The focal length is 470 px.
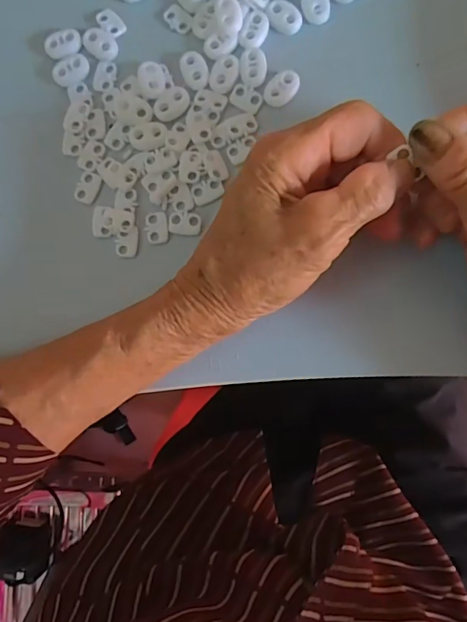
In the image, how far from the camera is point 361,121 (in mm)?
200

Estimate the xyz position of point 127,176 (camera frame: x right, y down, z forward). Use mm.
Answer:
(-60, -76, 265)

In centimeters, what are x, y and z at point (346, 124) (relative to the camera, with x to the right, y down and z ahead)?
(4.8, -7.9, 19.8)

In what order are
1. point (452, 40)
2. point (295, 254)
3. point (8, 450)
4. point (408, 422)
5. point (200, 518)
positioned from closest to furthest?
point (295, 254), point (8, 450), point (452, 40), point (200, 518), point (408, 422)

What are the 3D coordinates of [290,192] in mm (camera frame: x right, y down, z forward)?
(25, -51, 201)

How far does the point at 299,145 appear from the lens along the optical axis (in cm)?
19.5

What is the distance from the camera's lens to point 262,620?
0.26 metres

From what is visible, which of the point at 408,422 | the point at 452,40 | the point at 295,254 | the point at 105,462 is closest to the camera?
the point at 295,254

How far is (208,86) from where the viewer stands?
0.27 meters

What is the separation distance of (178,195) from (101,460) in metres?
0.78

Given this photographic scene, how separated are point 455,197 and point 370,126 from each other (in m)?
0.05

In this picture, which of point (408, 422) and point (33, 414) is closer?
point (33, 414)

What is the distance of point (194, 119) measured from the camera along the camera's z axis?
10.49 inches

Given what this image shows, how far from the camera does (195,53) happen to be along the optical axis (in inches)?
10.54

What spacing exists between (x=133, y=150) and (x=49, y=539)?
69.2 centimetres

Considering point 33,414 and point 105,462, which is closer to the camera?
point 33,414

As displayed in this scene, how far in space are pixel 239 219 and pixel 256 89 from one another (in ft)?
0.35

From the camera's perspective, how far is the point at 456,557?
34.9 cm

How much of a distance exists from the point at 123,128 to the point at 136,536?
27.6 centimetres

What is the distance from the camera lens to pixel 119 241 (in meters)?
0.26

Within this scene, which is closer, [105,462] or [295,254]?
[295,254]

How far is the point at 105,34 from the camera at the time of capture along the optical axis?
273mm
